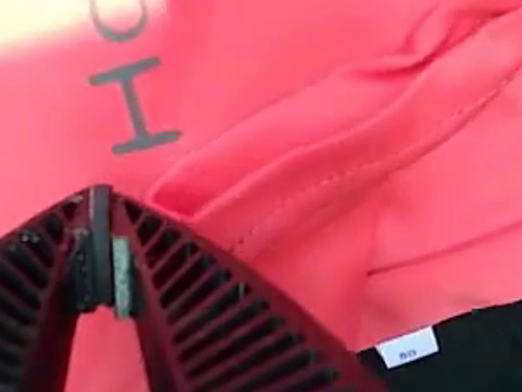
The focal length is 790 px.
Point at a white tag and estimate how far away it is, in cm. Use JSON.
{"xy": [403, 351], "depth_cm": 19.2}
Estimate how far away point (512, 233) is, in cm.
17.0
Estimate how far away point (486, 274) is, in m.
0.172
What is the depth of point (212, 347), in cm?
9.5
